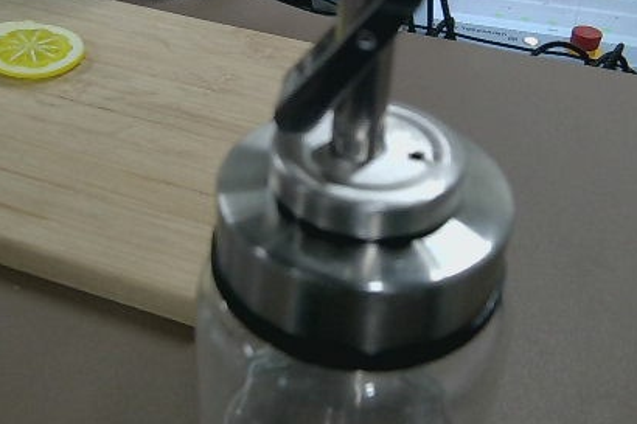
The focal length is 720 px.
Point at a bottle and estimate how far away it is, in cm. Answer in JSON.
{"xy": [350, 336], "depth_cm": 12.1}
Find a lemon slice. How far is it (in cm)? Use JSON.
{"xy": [27, 48], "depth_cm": 43.4}
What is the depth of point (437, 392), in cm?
13.5
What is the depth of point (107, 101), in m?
0.408
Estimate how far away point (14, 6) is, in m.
0.501
